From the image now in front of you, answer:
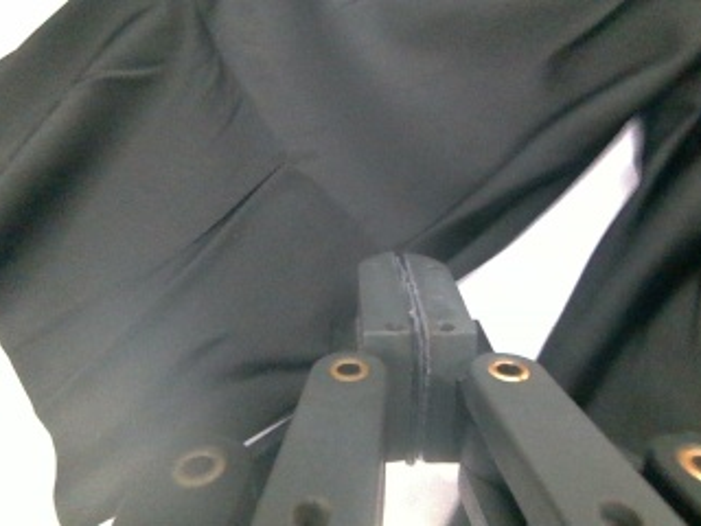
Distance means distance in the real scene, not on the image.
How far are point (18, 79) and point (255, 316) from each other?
125mm

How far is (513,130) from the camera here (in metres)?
0.126

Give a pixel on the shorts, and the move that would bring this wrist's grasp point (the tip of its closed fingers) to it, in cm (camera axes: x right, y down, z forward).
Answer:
(331, 132), offset (-1.6, -4.6, 3.1)

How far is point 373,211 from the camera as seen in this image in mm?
130

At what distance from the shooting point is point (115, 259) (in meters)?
0.131

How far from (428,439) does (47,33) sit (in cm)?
18.1

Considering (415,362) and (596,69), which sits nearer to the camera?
(415,362)

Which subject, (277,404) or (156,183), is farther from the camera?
(156,183)

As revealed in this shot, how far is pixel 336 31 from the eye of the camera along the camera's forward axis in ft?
0.524

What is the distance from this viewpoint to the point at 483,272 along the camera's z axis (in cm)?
10.8

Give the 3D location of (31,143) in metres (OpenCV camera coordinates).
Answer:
(-0.095, -0.036, 0.142)

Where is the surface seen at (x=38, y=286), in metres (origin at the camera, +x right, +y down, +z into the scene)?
(-0.087, 0.006, 0.133)

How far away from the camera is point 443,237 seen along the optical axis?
0.118 m

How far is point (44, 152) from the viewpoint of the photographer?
0.459 ft

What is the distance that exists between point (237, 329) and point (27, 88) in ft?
0.395

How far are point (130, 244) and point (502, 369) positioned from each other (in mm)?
106

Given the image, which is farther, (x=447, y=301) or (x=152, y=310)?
(x=152, y=310)

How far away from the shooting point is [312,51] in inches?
6.29
